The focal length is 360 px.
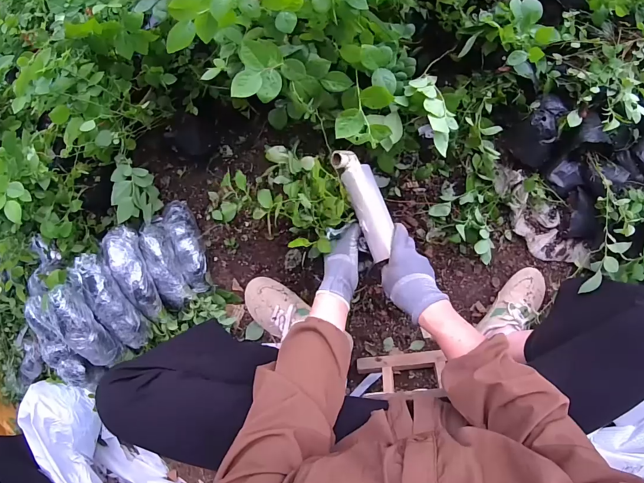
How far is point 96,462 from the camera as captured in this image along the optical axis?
83.0 centimetres

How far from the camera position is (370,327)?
71.7cm

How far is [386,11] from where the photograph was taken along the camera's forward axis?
0.51 m

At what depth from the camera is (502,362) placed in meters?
0.36

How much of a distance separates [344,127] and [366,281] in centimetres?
33.9

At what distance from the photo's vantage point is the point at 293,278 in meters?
0.72

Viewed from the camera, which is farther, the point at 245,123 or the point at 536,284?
the point at 245,123

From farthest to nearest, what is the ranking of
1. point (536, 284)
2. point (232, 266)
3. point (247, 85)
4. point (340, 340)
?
point (232, 266)
point (536, 284)
point (340, 340)
point (247, 85)

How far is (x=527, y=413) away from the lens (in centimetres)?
31.1

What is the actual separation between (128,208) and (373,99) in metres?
0.48

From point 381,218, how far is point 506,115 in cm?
37.5

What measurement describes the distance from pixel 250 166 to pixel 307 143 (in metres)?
0.13

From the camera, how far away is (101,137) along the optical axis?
1.784ft

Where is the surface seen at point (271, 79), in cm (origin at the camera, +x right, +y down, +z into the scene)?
(-6.7, -20.4, 42.3)

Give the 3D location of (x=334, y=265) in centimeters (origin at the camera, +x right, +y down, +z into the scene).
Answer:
(1.9, 3.7, 54.9)

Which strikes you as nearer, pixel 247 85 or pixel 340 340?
pixel 247 85

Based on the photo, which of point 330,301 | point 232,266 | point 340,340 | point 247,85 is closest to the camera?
point 247,85

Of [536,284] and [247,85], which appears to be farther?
[536,284]

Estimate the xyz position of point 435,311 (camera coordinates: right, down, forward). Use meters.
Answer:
(0.147, 0.092, 0.451)

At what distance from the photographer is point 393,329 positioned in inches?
28.25

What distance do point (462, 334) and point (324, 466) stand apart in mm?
244

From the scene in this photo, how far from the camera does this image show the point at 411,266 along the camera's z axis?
0.49 metres

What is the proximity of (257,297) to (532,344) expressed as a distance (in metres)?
0.52
